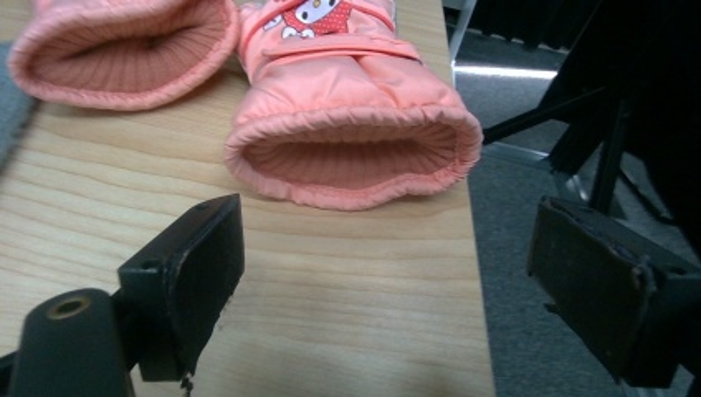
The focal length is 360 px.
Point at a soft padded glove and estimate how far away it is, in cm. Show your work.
Pixel: (356, 134)
Edges: (240, 105), (462, 105)
Span in the image = 462 - 240 = 222 px
True span ≈ 7.9 cm
Distance from the camera = focal length × true span / span in the image = 360 × 7.9 / 222 = 12.8 cm
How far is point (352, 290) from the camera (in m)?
0.131
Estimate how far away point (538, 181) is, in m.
1.169
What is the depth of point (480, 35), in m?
1.949
